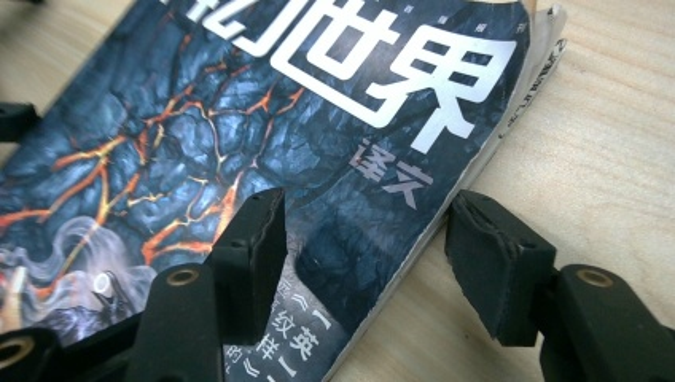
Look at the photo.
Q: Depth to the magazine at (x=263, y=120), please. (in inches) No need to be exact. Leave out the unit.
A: 5
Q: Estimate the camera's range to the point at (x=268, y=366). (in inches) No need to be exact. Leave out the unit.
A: 4
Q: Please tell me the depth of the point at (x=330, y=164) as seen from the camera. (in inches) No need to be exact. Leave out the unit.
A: 5
